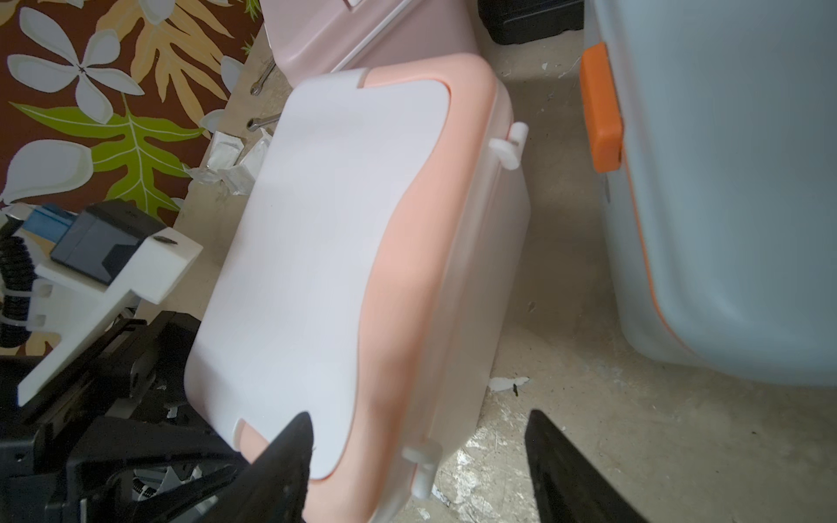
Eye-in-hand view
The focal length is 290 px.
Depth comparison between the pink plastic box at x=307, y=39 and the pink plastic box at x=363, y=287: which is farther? the pink plastic box at x=307, y=39
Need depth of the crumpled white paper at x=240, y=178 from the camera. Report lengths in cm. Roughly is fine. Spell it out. forty-eight centimetres
